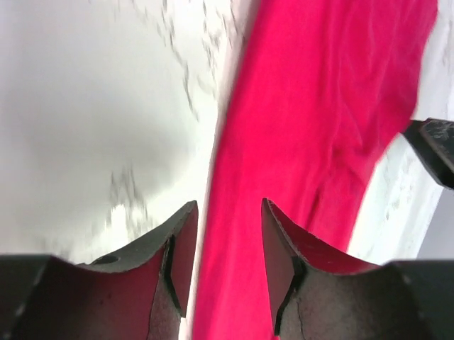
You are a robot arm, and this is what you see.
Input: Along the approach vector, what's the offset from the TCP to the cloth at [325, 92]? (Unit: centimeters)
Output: Approximately 9.9 cm.
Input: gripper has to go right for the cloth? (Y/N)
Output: Y
